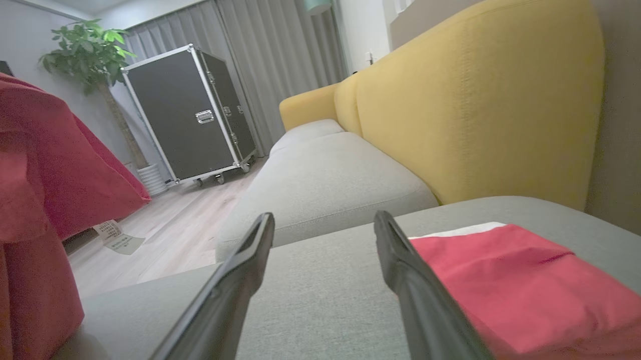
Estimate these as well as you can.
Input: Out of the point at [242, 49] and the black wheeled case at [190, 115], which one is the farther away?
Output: point at [242, 49]
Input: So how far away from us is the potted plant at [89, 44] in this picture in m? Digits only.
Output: 2.25
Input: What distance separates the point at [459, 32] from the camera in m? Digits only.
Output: 0.44
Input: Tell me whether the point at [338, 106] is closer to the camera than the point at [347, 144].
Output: No.
